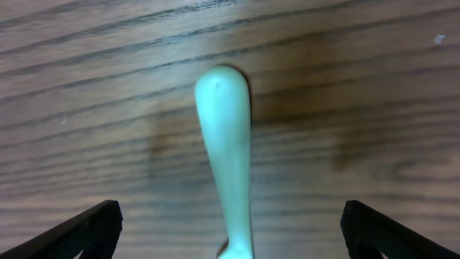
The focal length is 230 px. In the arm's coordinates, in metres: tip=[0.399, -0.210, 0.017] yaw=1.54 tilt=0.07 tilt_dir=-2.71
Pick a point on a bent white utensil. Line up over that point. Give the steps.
Bent white utensil: pixel (221, 90)
Going straight down, the gripper lands at: (229, 185)
Offset right in the picture: about -0.003 m
Offset up in the picture: about 0.047 m
Picture right, in the arm's axes = (cos(yaw), sin(yaw)) = (cos(1.54), sin(1.54)) = (0.031, 1.000)
Picture up, in the arm's axes = (-sin(yaw), cos(yaw)) = (-1.000, 0.031)
Move = offset right * picture right + offset up * picture up = -0.003 * (0.031, 1.000) + 0.047 * (-1.000, 0.031) = (-0.047, -0.002) m
Target = tip + move = (0.399, -0.210) + (-0.047, -0.002) = (0.352, -0.212) m
Distance to move = sqrt((-0.047)^2 + (-0.002)^2) = 0.047 m
Lined up before the move (within 0.02 m)? 0.047 >= 0.02, so no
